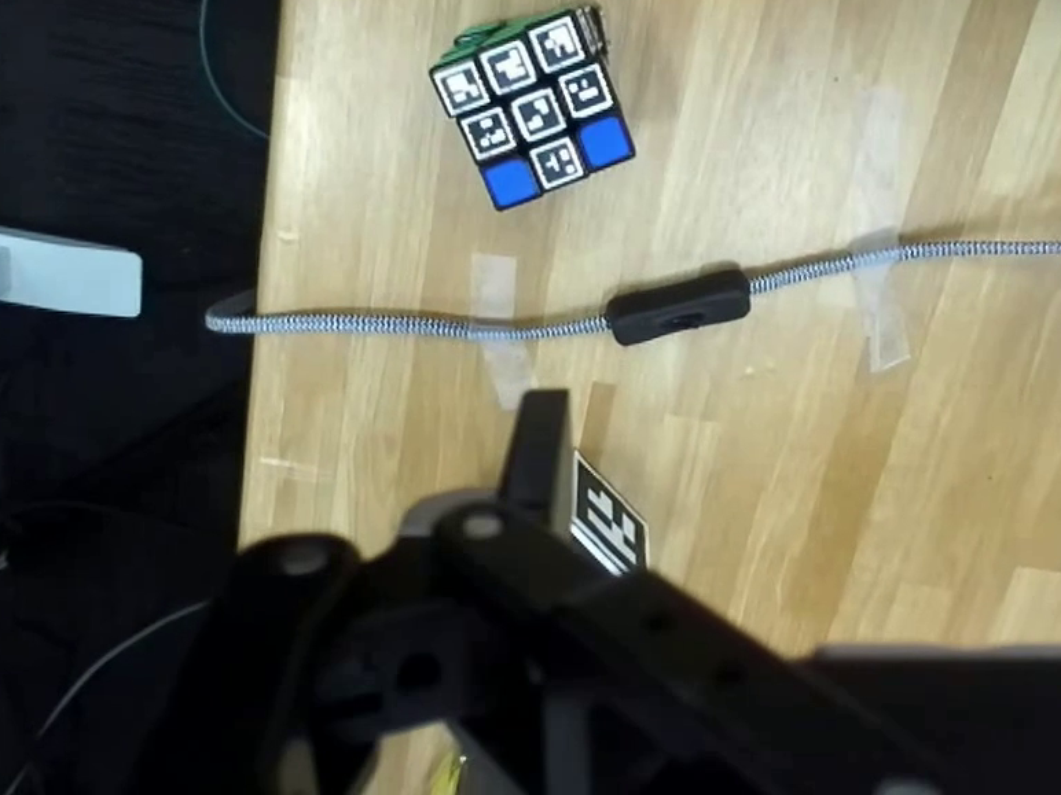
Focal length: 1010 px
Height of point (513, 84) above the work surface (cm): 5.5
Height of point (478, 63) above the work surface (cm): 5.2
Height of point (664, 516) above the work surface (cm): 0.0
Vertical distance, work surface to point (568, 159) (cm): 5.5
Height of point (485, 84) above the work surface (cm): 5.4
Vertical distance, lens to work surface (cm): 40.4
